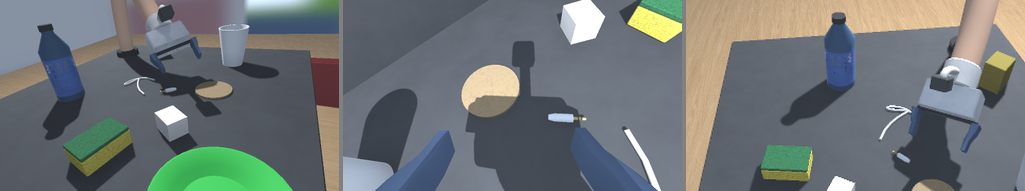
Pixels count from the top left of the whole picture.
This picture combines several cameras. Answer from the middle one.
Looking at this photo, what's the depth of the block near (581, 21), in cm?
17.7
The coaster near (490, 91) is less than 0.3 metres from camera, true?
yes
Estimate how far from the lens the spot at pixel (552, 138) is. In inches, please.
5.8
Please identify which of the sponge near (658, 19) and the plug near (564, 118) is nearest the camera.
plug
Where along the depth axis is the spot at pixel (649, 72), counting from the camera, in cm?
16.4
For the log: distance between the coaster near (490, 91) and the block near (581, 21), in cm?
15.5
